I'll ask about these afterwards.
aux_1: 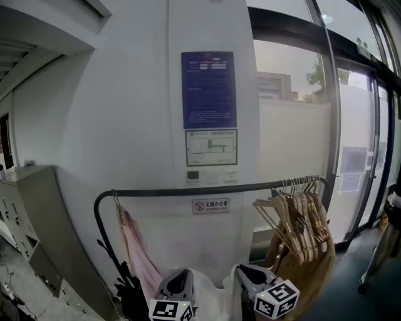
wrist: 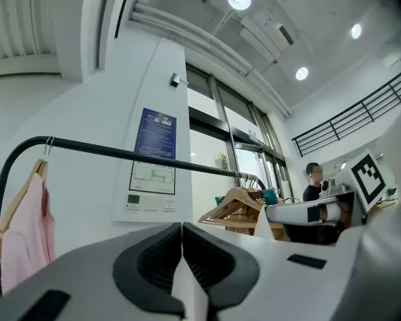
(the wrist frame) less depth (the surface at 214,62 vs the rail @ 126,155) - The rail @ 126,155.
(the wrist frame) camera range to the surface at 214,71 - 8.9 feet.
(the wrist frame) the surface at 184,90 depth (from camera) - 4.1 feet.
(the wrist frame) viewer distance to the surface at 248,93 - 11.3 feet.
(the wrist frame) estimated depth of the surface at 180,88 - 4.1 feet.
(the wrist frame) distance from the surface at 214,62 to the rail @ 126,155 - 11.2 feet.
